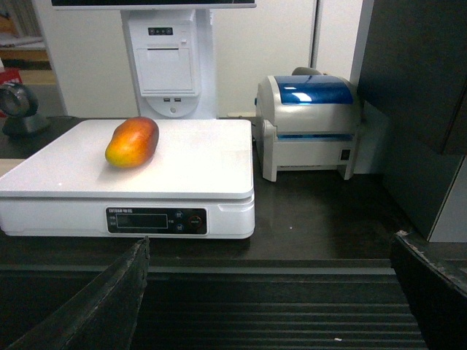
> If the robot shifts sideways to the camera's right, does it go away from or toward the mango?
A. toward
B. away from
B
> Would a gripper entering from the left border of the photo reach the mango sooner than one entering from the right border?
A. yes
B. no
A
